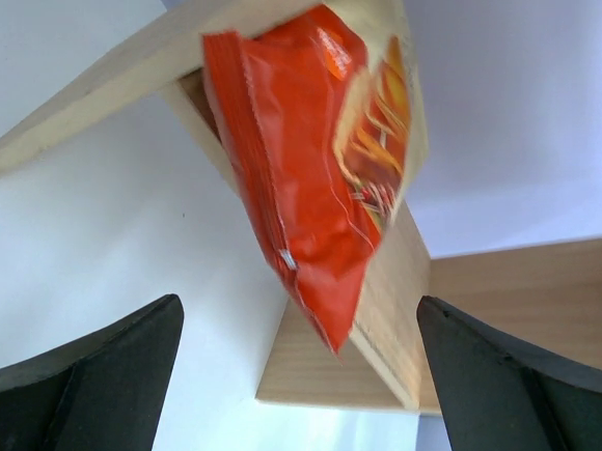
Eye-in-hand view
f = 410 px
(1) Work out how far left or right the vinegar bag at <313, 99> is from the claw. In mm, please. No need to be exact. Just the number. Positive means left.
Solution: -4
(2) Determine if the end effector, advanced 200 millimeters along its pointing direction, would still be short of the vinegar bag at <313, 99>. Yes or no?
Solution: No
